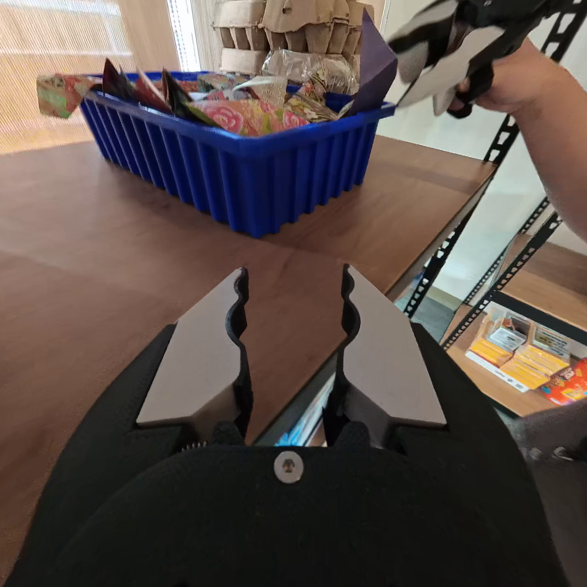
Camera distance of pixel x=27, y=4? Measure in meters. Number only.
0.363

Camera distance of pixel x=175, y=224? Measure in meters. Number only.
0.291

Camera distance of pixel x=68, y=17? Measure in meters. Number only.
0.394

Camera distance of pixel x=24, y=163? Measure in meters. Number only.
0.393

